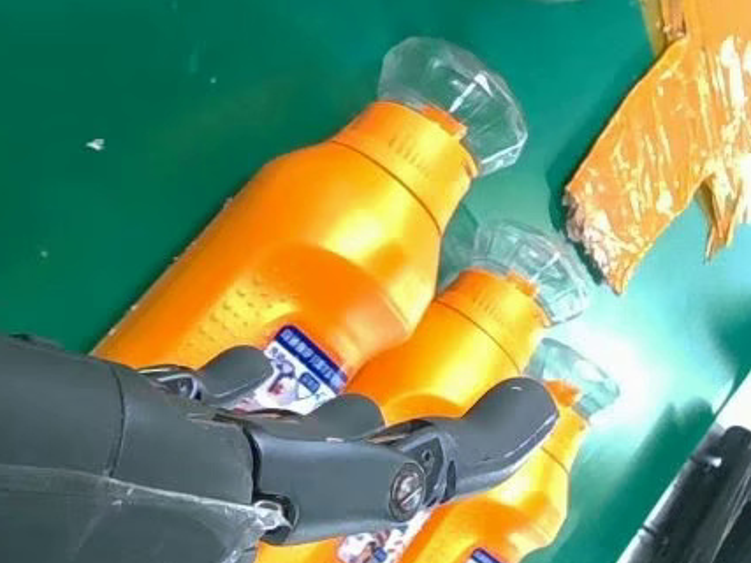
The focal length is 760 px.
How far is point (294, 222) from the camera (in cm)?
23.9
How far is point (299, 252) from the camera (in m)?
0.237
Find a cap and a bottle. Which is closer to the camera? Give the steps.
Cap: pixel (435, 76), depth: about 27.8 cm
Bottle: pixel (306, 275), depth: about 24.0 cm
Comparison: 24.0 < 27.8
Closer to the camera: bottle
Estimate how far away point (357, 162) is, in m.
0.255
